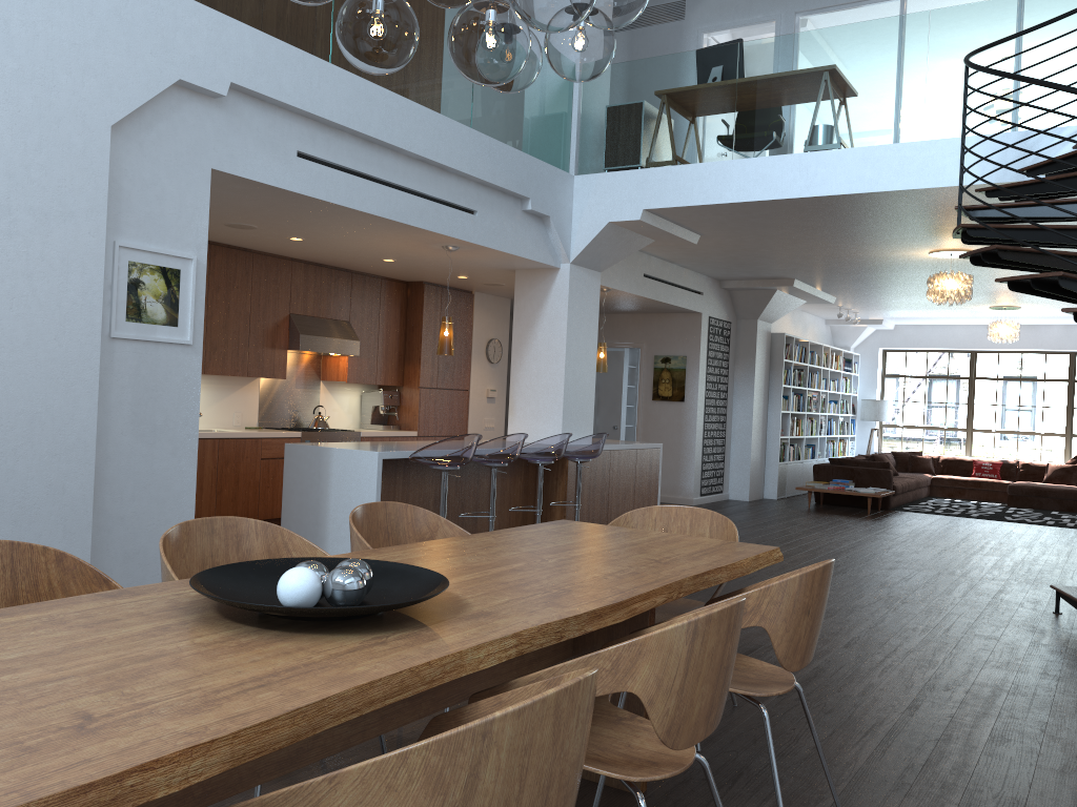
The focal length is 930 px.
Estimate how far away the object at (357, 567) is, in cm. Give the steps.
Edges: (334, 571), (372, 572)
Physical size: about 9.3 cm
Size in the image = sqrt((372 - 334)^2 + (572 - 571)^2) = 38 px
Depth = focal length * physical size / size in the image = 930 * 9.3 / 38 = 227.6 cm
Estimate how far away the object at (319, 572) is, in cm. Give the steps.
Edges: (296, 564), (322, 594)
Physical size: about 9.4 cm
Size in the image = sqrt((322 - 296)^2 + (594 - 564)^2) = 40 px
Depth = focal length * physical size / size in the image = 930 * 9.4 / 40 = 218.6 cm
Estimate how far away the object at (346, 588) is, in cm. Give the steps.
Edges: (322, 585), (369, 585)
Physical size: about 10.7 cm
Size in the image = 369 - 322 = 47 px
Depth = focal length * physical size / size in the image = 930 * 10.7 / 47 = 211.7 cm
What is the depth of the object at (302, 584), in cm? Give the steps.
Edges: (276, 587), (322, 587)
Physical size: about 10.3 cm
Size in the image = 322 - 276 = 46 px
Depth = focal length * physical size / size in the image = 930 * 10.3 / 46 = 208.2 cm
